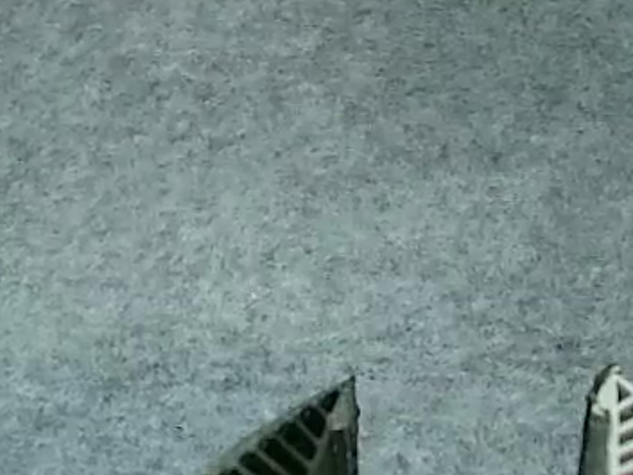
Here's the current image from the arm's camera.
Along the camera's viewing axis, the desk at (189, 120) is twenty-eight centimetres out.
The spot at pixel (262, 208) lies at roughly twenty-six centimetres from the camera.
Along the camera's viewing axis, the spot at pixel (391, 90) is twenty-seven centimetres out.
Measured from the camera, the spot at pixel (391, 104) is twenty-seven centimetres away.
